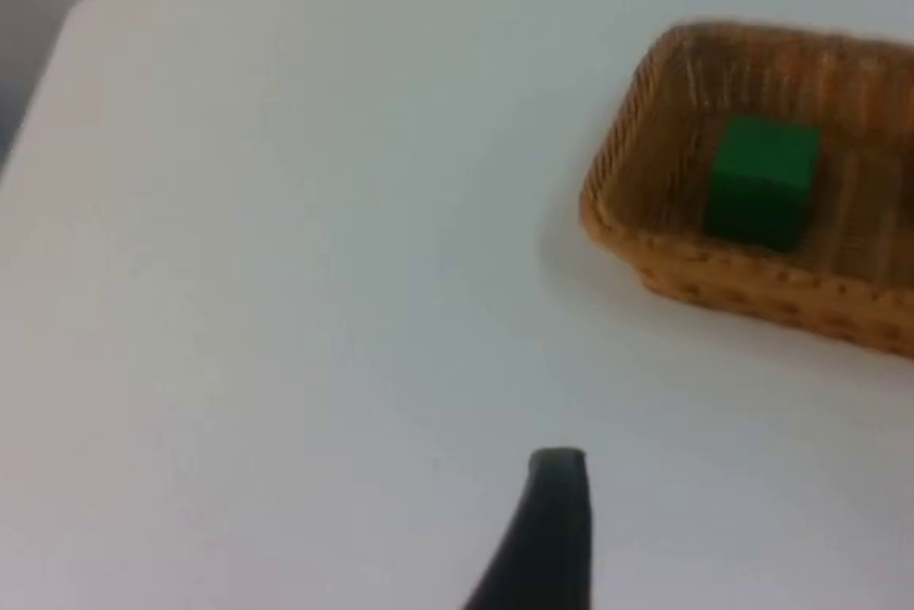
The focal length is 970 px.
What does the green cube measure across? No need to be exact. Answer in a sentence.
I'd estimate 2 inches.

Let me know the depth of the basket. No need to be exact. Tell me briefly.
Roughly 19 inches.

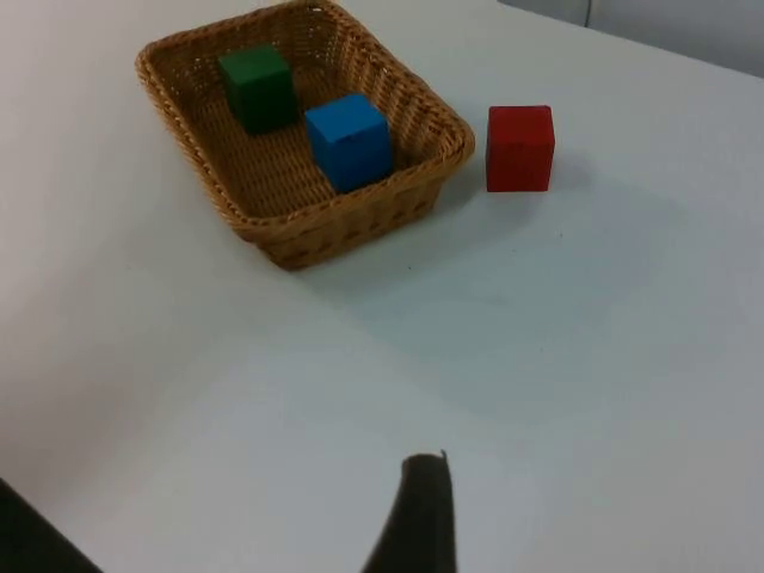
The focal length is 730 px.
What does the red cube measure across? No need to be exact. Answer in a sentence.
I'd estimate 2 inches.

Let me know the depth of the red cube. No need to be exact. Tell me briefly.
Roughly 22 inches.

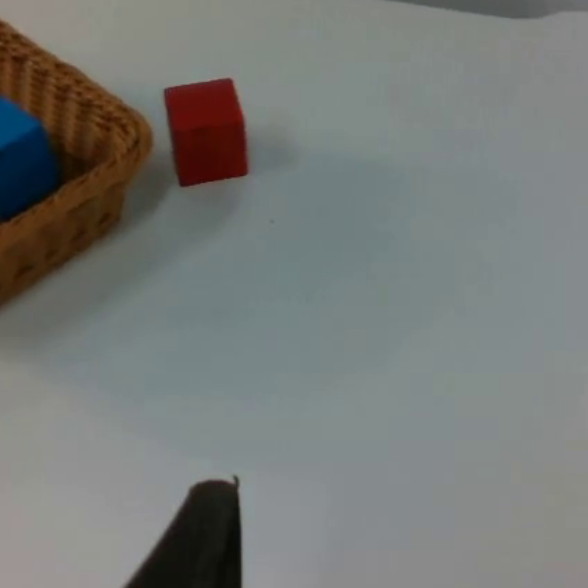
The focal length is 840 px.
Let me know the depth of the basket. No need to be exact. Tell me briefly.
Roughly 20 inches.

